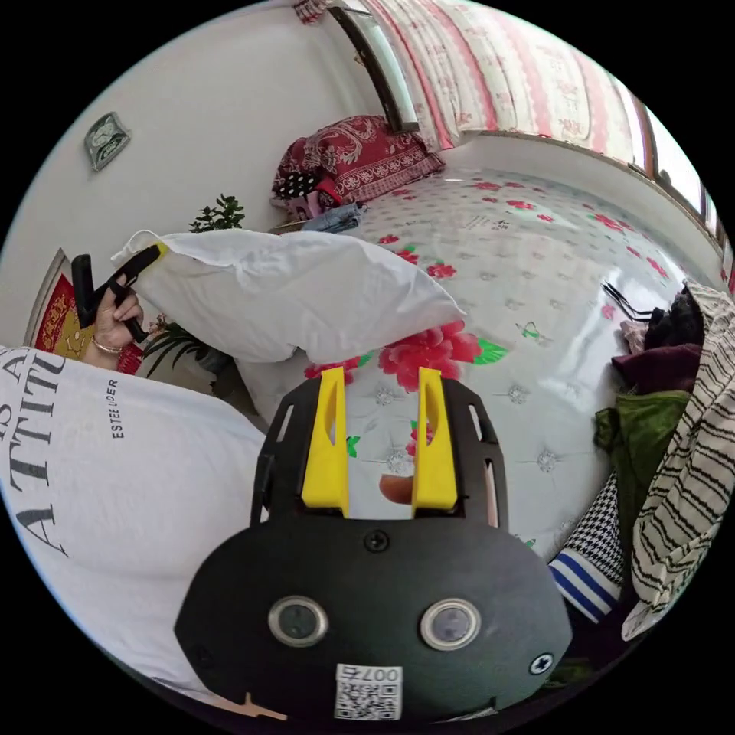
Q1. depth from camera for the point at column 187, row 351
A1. 1.563 m.

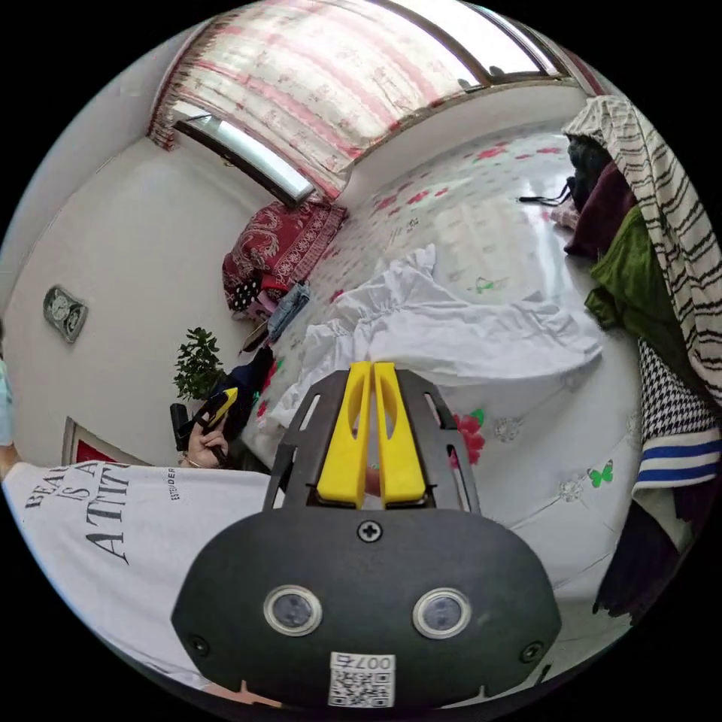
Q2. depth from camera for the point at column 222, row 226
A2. 1.728 m.

